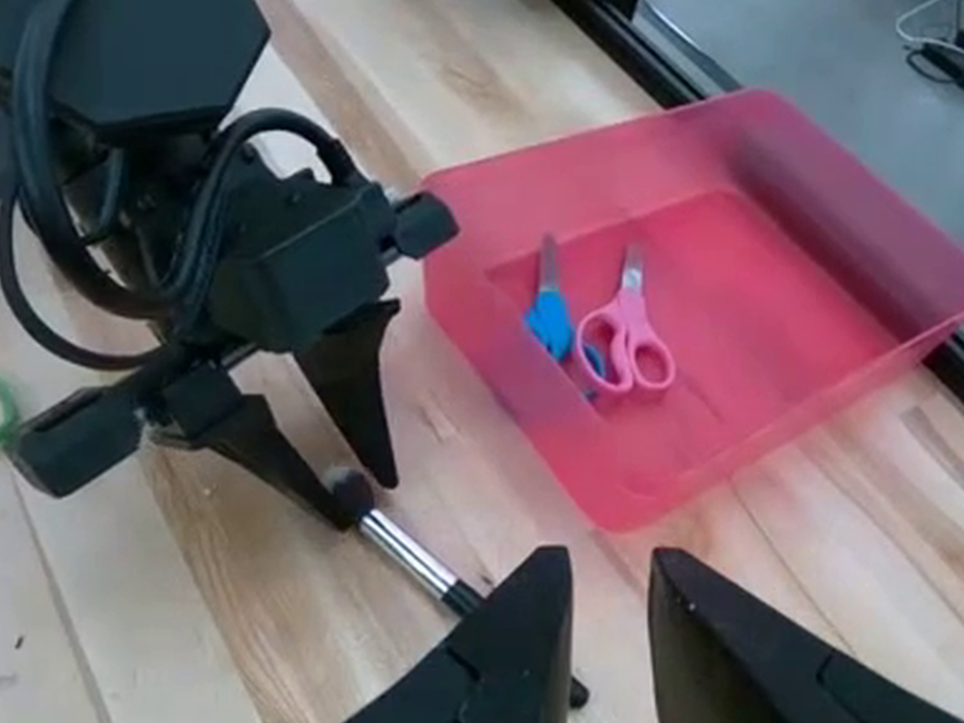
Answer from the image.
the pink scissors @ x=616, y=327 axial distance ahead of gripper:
12.9 inches.
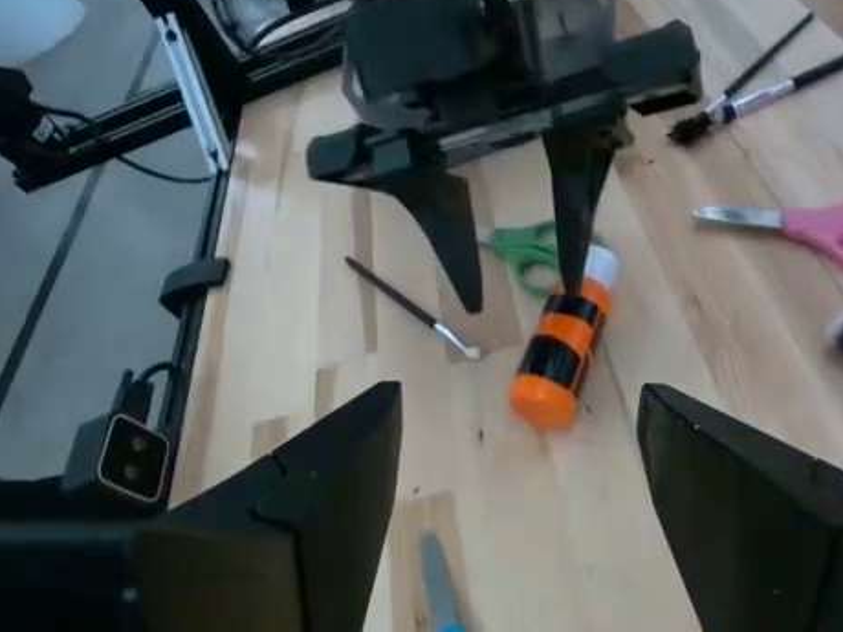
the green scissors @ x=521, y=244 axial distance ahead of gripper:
10.9 inches.
